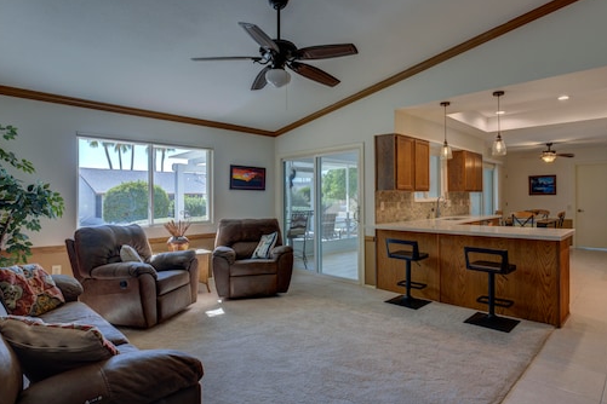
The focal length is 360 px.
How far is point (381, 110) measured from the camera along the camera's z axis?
4.98 metres

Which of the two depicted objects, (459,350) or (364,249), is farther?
(364,249)

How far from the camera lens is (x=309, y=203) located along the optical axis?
19.8 ft

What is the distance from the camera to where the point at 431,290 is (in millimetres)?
4414

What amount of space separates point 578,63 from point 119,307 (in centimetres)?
503

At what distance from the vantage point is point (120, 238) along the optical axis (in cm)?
403

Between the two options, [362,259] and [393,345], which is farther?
[362,259]

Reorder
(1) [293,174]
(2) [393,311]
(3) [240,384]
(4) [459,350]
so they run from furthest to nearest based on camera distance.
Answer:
(1) [293,174] > (2) [393,311] > (4) [459,350] > (3) [240,384]

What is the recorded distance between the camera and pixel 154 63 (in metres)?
3.83

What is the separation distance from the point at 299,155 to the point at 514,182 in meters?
6.61

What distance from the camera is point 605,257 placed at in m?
7.14

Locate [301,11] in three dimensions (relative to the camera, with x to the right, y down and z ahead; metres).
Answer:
(-0.02, -1.71, 3.19)

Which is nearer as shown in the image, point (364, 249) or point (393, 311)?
point (393, 311)

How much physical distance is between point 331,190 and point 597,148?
6.81 meters

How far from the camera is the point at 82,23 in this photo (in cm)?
307

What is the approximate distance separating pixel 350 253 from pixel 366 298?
1.22 metres

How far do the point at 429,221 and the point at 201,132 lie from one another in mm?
3774

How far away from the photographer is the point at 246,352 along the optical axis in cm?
295

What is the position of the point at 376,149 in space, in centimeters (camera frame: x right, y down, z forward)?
(104, -75, 503)

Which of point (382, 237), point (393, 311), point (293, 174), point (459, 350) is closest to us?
point (459, 350)

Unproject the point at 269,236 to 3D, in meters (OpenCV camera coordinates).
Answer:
(-0.46, 0.48, 4.95)

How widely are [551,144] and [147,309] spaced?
8288mm

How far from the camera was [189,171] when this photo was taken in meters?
5.66
